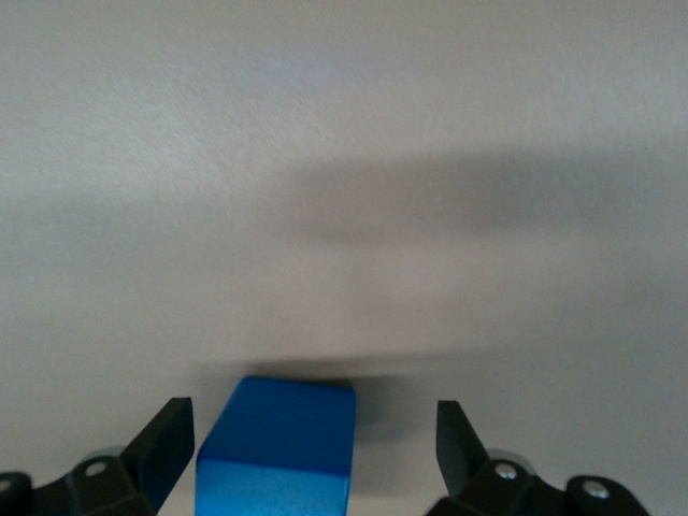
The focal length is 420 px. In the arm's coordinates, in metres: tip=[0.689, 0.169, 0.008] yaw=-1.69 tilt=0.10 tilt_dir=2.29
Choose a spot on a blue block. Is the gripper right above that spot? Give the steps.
Blue block: at (275, 454)
Where the gripper would land: (319, 411)
Error right in the image ≈ -0.009 m
Error up in the image ≈ 0.007 m (as if seen from straight overhead; perspective puts the point's pixel below the landing spot)
Image right, in the arm's axes = (cos(yaw), sin(yaw)) = (cos(-1.69), sin(-1.69)) = (-0.119, -0.993)
Image up, in the arm's axes = (-sin(yaw), cos(yaw)) = (0.993, -0.119)
Move = error right × image right + error up × image up = -0.009 × (-0.119, -0.993) + 0.007 × (0.993, -0.119) = (0.008, 0.008) m
Goal = tip + move = (0.689, 0.169) + (0.008, 0.008) = (0.697, 0.177) m
Length of the move = √(0.008² + 0.008²) = 0.011 m
Lined up (within 0.02 m)? 0.011 < 0.02, so yes
